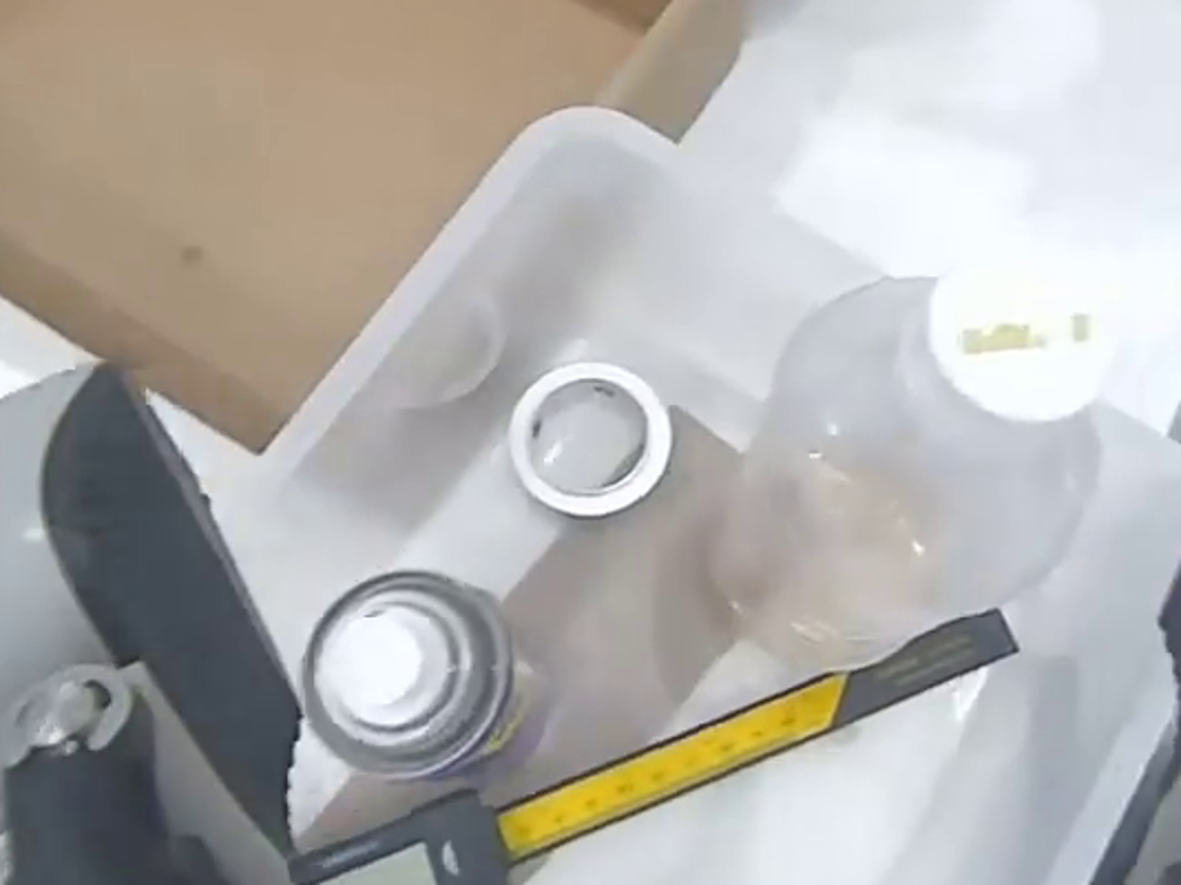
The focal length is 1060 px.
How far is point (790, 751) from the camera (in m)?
0.299
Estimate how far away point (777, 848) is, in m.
0.300
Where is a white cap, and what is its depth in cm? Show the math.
Location: (1022, 346)
Opposite edges: (929, 344), (1111, 344)
Span in pixels = 1111 − 929 = 182 px
True span ≈ 2.7 cm
Depth = focal length × true span ÷ span in pixels = 1060 × 2.7 ÷ 182 = 15.7 cm
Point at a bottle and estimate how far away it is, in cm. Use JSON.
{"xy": [923, 452], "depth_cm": 16.9}
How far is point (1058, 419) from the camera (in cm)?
15.2
